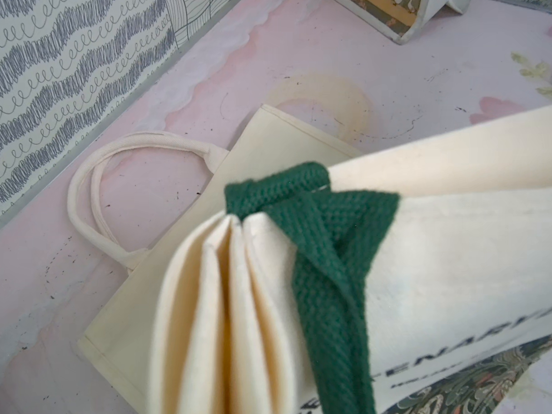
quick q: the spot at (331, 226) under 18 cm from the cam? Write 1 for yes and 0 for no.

1

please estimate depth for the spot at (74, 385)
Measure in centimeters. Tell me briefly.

Estimated at 28.6 cm.

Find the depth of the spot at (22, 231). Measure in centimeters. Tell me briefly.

Approximately 36.9 cm.

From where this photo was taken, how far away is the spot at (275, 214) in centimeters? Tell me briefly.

Roughly 8.3 cm from the viewpoint.

